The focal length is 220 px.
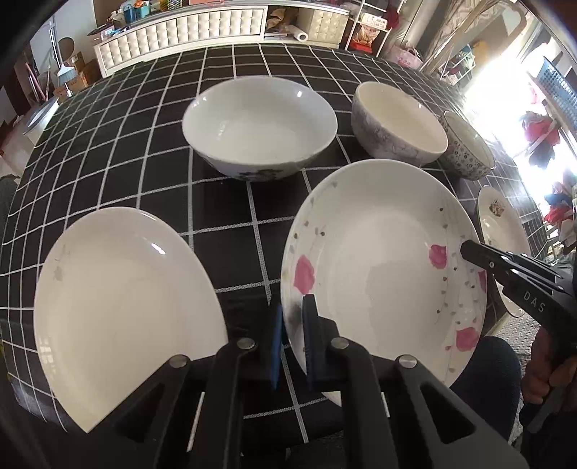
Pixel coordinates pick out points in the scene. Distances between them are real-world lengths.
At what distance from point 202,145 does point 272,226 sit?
8.0 centimetres

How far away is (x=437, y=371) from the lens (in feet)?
0.41

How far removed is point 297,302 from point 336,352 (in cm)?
5.3

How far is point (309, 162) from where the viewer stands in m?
0.14

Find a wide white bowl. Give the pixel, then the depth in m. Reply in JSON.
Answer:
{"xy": [260, 123], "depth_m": 0.175}

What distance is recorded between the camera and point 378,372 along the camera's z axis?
6.4 cm

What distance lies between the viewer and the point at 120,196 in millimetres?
154

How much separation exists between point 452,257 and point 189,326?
21.4 cm

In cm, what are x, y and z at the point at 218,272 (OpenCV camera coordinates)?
(-5.1, 2.2, 14.8)

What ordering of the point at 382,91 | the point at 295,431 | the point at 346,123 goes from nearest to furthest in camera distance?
the point at 295,431 → the point at 382,91 → the point at 346,123

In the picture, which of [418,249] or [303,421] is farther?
[418,249]

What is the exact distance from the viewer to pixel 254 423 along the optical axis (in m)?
0.11

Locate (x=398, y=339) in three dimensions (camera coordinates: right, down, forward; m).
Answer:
(0.081, 0.075, 0.143)

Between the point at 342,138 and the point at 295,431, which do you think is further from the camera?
the point at 342,138

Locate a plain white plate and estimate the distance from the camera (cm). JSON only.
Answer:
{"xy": [119, 289], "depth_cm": 11.9}

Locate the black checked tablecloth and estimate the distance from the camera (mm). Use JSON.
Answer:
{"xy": [144, 119], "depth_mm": 189}

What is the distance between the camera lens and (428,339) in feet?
0.47

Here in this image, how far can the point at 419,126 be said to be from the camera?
7.78 inches

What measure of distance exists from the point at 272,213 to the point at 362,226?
7.0 cm

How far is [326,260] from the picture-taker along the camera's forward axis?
14.8 cm
